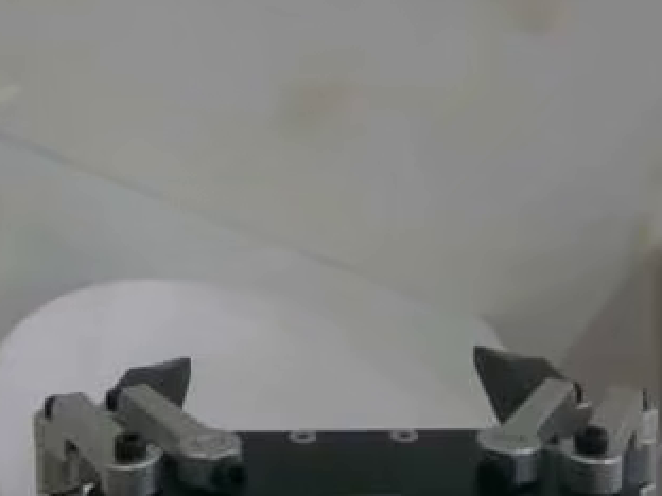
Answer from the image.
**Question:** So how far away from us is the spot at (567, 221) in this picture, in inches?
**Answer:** 29.4 inches, roughly.

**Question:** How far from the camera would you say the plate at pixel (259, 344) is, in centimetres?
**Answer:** I'd say 46.9 centimetres.

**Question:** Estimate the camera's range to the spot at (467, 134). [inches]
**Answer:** It's roughly 27.7 inches from the lens.

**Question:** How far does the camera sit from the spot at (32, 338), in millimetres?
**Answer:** Its depth is about 347 millimetres.

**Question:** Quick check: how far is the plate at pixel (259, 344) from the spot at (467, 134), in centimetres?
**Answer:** Straight line: 34.8 centimetres.

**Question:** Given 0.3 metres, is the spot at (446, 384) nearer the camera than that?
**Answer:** No

